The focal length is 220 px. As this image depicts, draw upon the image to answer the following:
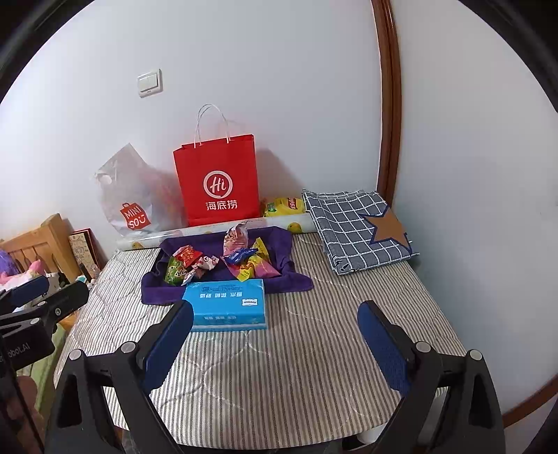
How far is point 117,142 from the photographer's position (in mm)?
553

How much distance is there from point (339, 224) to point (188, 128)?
0.558 metres

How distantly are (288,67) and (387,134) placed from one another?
403 mm

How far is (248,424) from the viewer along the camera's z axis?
0.746ft

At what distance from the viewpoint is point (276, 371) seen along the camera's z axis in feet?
0.997

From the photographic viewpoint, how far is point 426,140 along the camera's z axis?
46.3 cm

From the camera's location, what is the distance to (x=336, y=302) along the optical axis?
41.9 centimetres

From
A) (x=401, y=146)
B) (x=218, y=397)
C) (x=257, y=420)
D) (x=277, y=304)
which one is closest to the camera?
(x=257, y=420)

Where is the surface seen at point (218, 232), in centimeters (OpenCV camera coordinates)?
(-16.1, -3.0, 59.1)

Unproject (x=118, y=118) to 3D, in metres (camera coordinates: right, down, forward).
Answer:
(-0.549, -0.435, 0.503)

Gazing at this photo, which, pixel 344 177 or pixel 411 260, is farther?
pixel 344 177

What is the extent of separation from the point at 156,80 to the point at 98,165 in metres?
0.391

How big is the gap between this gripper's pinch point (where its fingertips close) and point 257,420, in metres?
0.248

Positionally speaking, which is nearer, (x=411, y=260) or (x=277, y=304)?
(x=277, y=304)

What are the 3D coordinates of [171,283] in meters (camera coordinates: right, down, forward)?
(-0.242, 0.095, 0.452)

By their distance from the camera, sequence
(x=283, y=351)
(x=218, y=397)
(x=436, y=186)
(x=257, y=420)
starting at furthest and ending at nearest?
(x=436, y=186) > (x=283, y=351) > (x=218, y=397) > (x=257, y=420)

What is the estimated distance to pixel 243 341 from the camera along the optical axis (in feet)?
1.160

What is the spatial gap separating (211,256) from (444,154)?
698 mm

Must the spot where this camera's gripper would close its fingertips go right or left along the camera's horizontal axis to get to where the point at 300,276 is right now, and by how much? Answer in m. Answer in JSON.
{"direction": "right", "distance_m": 0.052}

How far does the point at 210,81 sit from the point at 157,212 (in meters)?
0.441

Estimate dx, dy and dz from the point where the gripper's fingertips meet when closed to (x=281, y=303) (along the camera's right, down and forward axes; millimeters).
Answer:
(11, 88, 298)

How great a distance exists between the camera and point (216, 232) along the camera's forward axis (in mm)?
591

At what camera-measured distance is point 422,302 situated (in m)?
0.388

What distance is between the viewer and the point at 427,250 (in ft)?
1.786

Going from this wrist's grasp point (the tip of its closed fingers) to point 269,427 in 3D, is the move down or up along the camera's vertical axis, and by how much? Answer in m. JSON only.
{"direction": "down", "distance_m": 0.229}

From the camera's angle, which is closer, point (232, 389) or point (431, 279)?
point (232, 389)

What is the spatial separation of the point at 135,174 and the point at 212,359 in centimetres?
51.0
